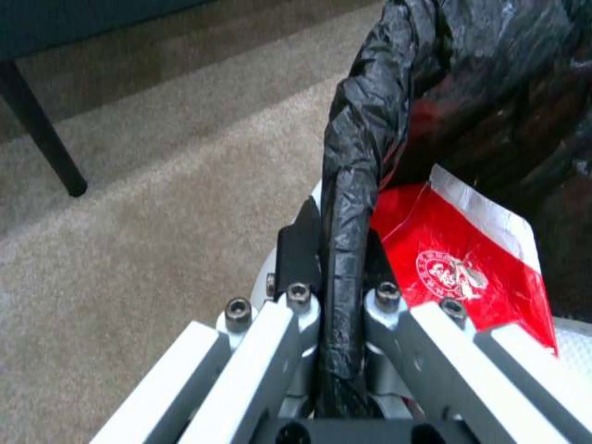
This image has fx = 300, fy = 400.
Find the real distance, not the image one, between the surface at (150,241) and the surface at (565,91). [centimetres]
About 45 cm.
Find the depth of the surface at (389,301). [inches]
3 in from the camera.
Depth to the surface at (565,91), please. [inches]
7 in or so.
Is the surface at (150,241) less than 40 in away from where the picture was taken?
yep
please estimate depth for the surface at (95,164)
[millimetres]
Its depth is about 463 mm.
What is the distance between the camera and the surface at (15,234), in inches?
I'd say 16 in.
